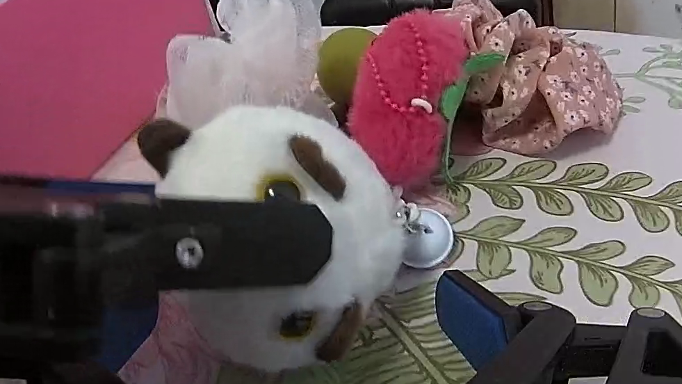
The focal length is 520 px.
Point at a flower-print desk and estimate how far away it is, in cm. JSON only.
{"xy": [635, 200], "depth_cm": 16.8}
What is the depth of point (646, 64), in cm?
23.5
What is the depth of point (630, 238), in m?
0.155
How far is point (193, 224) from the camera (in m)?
0.093
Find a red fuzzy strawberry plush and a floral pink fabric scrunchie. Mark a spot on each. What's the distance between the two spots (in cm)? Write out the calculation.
Red fuzzy strawberry plush: at (399, 102), depth ≈ 17.7 cm
Floral pink fabric scrunchie: at (545, 88), depth ≈ 18.6 cm
Difference in the image plane ≈ 6.3 cm
Depth difference = 18.6 - 17.7 = 0.9 cm
Straight-line distance = sqrt(difference in the image plane^2 + depth difference^2) = sqrt(6.3^2 + 0.9^2) = 6.4 cm
